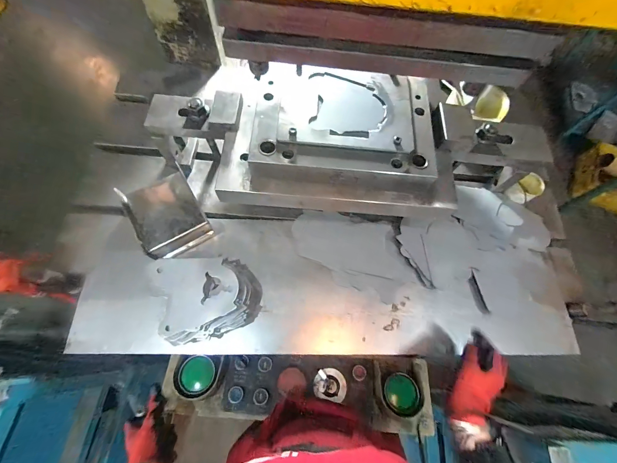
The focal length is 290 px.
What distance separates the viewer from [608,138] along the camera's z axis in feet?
5.424

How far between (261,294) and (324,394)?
234mm

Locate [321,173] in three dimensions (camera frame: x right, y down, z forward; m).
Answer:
(0.022, -0.098, 0.483)

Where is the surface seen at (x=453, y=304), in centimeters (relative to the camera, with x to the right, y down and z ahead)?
(29.7, 14.8, 58.5)

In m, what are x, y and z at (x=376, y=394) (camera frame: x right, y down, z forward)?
(0.137, 0.329, 0.580)

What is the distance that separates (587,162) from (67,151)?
2.495 meters

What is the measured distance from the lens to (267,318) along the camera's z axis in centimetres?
56.3

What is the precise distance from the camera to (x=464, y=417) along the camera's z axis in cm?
41.9

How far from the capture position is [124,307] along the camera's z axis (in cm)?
54.3

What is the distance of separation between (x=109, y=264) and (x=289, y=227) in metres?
0.360

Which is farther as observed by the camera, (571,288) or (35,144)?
(35,144)

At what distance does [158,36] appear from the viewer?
71.1 cm

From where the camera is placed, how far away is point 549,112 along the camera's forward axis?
6.683ft

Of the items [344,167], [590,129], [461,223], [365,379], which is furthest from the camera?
[590,129]

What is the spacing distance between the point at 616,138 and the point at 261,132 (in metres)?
2.157

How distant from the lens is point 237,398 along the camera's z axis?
568 millimetres

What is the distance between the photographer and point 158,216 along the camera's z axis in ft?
1.845

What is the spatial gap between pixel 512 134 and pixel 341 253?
44.2cm

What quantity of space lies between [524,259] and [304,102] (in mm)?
568

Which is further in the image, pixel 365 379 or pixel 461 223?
pixel 461 223

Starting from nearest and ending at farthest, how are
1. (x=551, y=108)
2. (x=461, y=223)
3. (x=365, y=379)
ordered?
(x=365, y=379) → (x=461, y=223) → (x=551, y=108)

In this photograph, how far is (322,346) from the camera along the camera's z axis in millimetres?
557

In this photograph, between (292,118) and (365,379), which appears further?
(365,379)
